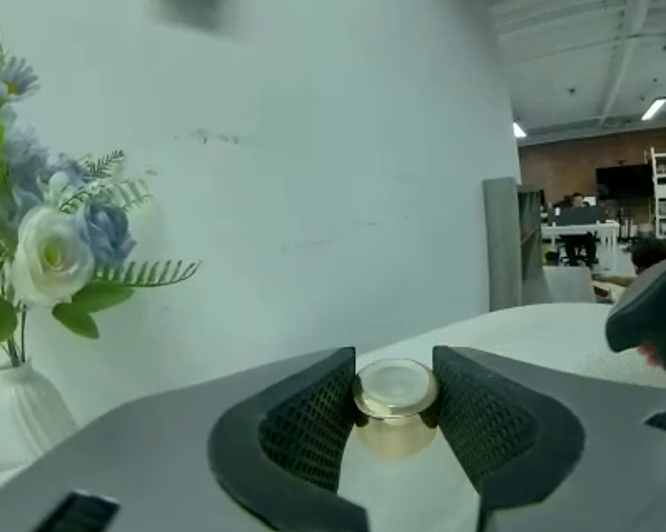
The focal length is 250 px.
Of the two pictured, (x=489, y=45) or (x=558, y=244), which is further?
(x=558, y=244)

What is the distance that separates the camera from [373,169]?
1.489 ft

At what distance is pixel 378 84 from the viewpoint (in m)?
0.44

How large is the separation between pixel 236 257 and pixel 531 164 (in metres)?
4.94

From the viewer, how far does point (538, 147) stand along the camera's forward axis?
3108 millimetres

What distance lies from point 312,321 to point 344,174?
0.25 metres

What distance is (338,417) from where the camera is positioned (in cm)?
9.1

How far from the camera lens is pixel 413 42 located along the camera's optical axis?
1.674 feet

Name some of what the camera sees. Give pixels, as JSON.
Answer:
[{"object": "cap", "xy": [396, 387]}]

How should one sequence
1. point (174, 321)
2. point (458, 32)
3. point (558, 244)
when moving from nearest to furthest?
point (174, 321) → point (458, 32) → point (558, 244)

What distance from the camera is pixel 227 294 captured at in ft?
1.03

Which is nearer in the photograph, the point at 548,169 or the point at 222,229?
the point at 222,229

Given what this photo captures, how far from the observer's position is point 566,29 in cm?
102.1

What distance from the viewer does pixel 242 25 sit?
265 millimetres

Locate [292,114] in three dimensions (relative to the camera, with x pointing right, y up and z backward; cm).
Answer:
(-6.9, 22.4, -34.0)

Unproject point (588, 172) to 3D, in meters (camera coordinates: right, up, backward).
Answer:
(4.136, 1.433, -2.587)

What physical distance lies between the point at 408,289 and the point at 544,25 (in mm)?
2798

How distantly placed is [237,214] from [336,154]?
193mm
